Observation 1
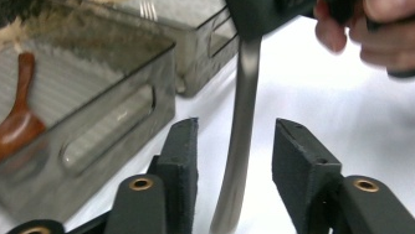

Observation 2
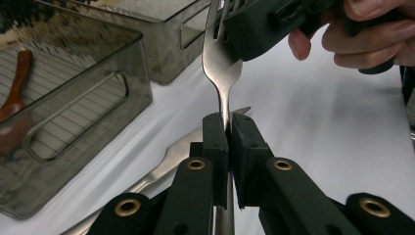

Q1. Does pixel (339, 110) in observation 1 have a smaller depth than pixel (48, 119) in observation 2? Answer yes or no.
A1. no

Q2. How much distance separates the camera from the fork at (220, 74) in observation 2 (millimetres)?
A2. approx. 104 millimetres

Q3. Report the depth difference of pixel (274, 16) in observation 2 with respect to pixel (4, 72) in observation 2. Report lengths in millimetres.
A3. approx. -157 millimetres

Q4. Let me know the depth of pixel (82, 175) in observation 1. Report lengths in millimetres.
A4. approx. 174 millimetres

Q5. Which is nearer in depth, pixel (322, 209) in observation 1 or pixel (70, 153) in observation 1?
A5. pixel (322, 209) in observation 1

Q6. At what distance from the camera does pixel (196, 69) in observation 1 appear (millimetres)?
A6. approx. 266 millimetres

